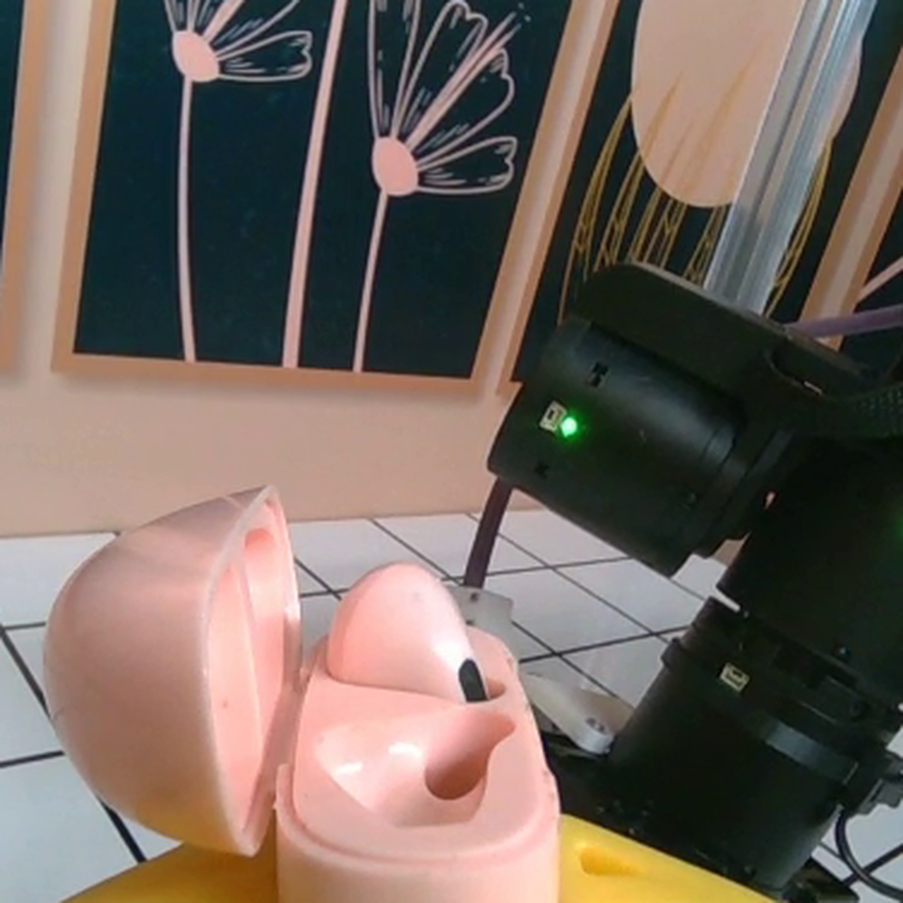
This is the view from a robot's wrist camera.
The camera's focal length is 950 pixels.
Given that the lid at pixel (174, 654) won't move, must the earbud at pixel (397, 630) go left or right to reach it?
left

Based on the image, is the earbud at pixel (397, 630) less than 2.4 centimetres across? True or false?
true

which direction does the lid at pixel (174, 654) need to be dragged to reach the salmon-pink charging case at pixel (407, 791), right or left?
right

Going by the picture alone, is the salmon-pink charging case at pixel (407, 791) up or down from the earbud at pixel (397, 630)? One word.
down

